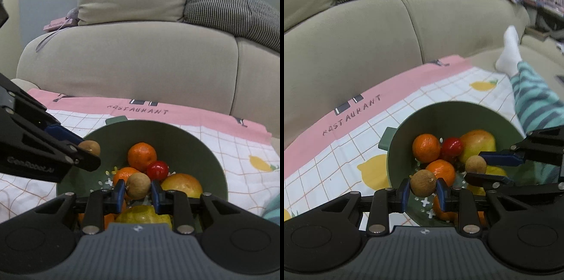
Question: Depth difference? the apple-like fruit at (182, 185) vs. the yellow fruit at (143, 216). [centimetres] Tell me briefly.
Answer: Looks like 2.9 centimetres.

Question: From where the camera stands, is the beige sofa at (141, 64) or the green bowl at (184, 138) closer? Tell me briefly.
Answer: The green bowl is closer.

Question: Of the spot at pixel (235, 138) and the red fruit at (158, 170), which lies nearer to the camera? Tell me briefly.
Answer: The red fruit at (158, 170).

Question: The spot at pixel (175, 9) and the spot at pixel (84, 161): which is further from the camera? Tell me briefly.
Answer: Farther: the spot at pixel (175, 9)

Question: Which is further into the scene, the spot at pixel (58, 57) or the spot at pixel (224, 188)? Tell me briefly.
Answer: the spot at pixel (58, 57)

